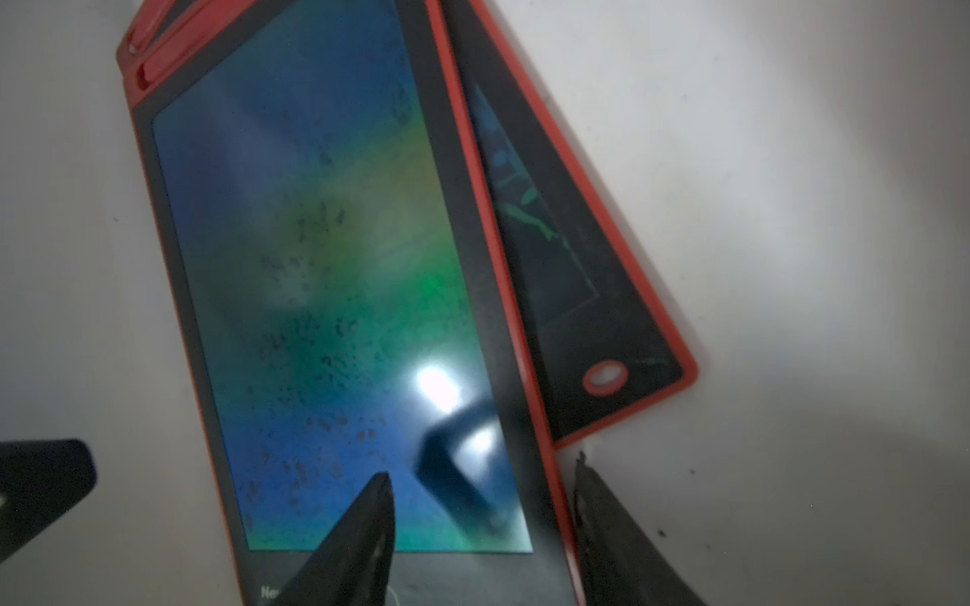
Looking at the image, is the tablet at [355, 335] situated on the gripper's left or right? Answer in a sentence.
To grasp the tablet at [355, 335], the jaws have to slide left.
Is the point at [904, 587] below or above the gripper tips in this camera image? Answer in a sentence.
In the camera image, the point at [904, 587] is below the gripper tips.
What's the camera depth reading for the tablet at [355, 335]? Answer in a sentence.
The distance from the camera to the tablet at [355, 335] is 11.4 cm.
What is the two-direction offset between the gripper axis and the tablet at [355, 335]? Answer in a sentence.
Aligning the claw with the tablet at [355, 335] in the gripper frame takes 4.2 cm left and 2.6 cm up.
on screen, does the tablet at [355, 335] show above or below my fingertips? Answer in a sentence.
In the camera image, the tablet at [355, 335] is above the fingertips.
